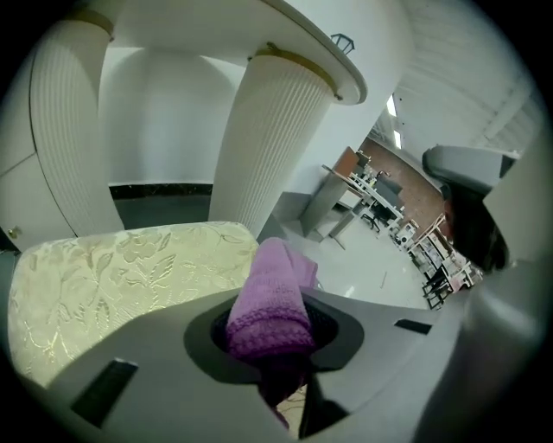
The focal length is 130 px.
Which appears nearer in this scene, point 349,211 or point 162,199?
point 162,199

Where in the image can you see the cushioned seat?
[113,278]

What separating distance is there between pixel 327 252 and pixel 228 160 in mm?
1420

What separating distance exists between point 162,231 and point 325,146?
4.083 feet

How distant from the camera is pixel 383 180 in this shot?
2.394 meters

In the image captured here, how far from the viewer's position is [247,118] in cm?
27.7

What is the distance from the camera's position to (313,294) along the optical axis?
0.087m

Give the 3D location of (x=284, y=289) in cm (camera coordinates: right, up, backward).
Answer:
(0.7, -4.3, -7.8)

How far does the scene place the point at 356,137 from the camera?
1.070 m

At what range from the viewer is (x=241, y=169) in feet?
1.187

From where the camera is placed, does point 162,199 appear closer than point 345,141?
Yes

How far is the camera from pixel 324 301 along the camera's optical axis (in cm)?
7.7

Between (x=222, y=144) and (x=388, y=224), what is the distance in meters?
4.034

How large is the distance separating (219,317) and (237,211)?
423 millimetres

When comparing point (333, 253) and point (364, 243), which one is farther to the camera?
point (364, 243)

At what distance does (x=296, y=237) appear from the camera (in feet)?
4.504

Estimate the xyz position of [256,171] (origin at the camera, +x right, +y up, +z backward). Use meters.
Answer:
(-0.052, 0.146, -0.364)

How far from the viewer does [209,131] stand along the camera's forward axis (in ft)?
1.757
